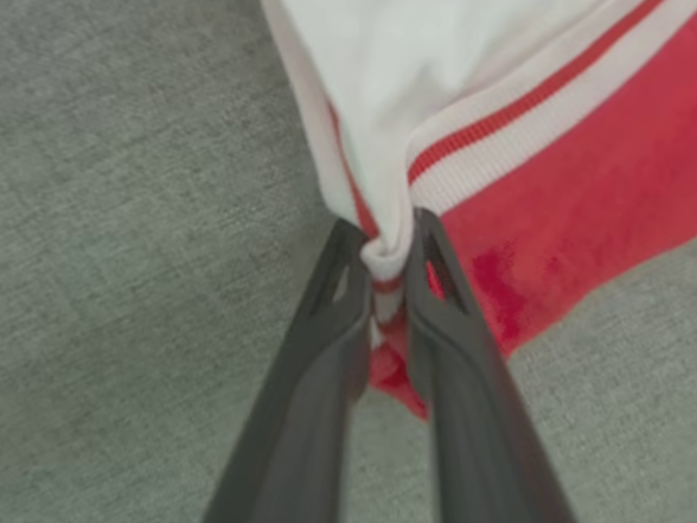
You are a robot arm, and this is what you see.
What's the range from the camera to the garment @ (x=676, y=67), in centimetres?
10.9

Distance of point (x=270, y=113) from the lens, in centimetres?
10.2

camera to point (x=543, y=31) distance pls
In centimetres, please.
10.3

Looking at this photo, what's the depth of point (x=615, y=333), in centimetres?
12.8

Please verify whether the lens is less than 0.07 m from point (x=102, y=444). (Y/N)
N

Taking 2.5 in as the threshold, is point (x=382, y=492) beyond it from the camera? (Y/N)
Y

